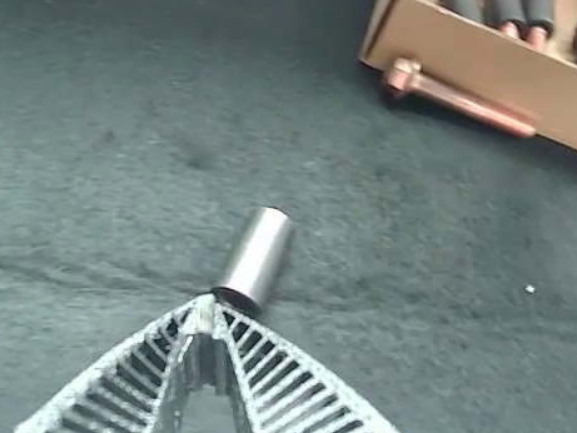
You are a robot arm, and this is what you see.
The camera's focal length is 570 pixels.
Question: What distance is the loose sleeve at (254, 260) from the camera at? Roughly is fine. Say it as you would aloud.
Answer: eighteen centimetres

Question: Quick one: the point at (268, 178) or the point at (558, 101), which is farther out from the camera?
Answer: the point at (558, 101)

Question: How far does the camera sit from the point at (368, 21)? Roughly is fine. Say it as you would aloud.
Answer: twenty-nine centimetres

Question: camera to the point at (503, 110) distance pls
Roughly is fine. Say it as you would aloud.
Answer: twenty-seven centimetres

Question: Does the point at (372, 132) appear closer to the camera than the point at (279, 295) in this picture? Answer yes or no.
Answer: no

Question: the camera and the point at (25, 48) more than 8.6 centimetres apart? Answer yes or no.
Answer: yes

